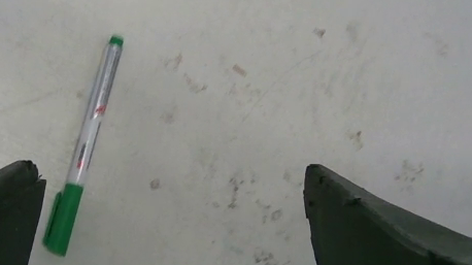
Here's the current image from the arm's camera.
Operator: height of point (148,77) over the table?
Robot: It's 0.000 m up.
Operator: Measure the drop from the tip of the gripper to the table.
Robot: I'd estimate 0.144 m.
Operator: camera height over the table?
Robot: The camera is at 0.283 m.
